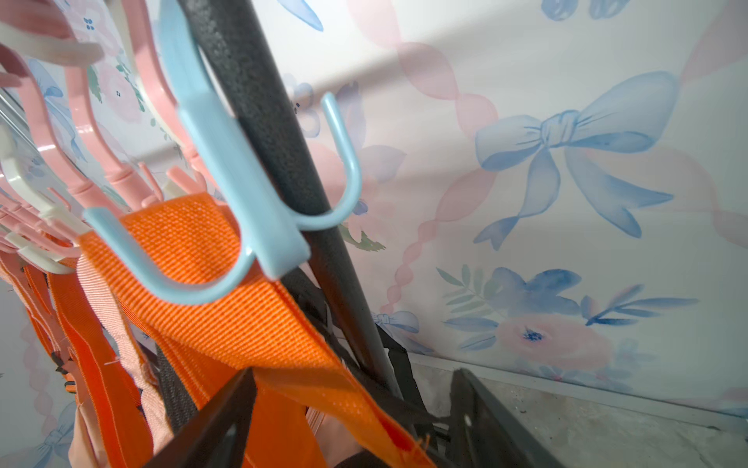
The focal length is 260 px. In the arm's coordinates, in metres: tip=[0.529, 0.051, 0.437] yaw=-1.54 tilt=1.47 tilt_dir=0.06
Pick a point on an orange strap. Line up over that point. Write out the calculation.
Orange strap: pixel (247, 330)
Spot straight below the gripper: (359, 383)
Error right in the image ~ -0.026 m
Error up in the image ~ 0.002 m
Image right, in the arm's axes = (cos(yaw), sin(yaw)) = (cos(-1.54), sin(-1.54)) = (0.031, -1.000)
Image up, in the arm's axes = (-sin(yaw), cos(yaw)) = (1.000, 0.031)
Move = error right * image right + error up * image up = -0.026 * (0.031, -1.000) + 0.002 * (1.000, 0.031) = (0.001, 0.026) m
Goal = tip + move = (0.529, 0.051) + (0.001, 0.026) = (0.530, 0.077) m
Length of the move = sqrt(0.001**2 + 0.026**2) = 0.026 m
Lined up already (within 0.02 m)? 0.026 >= 0.02, so no
